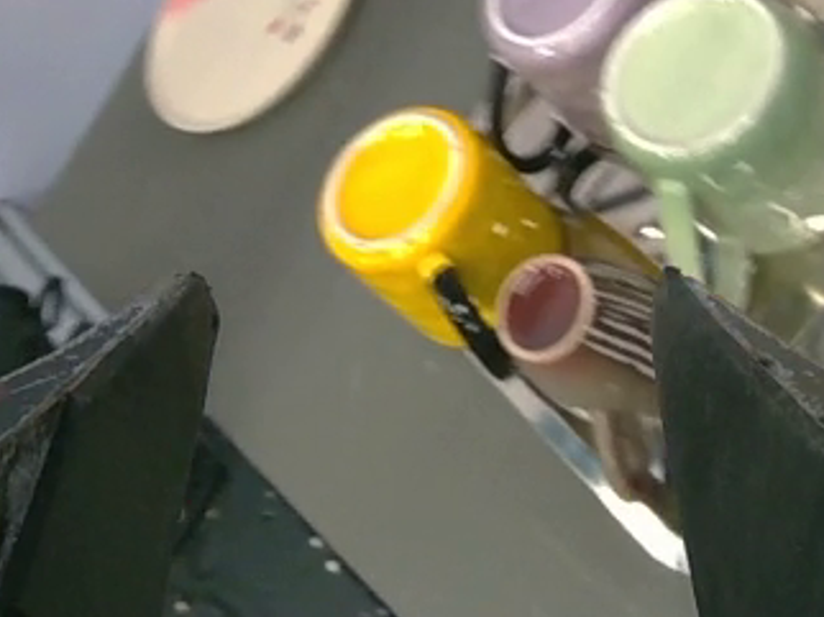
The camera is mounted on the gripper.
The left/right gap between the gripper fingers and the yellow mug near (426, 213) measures 9 mm left.
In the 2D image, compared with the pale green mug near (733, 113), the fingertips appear lower.
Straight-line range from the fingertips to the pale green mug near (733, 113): 235 mm.
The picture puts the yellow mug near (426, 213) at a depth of 423 mm.
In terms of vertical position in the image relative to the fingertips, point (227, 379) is further down.
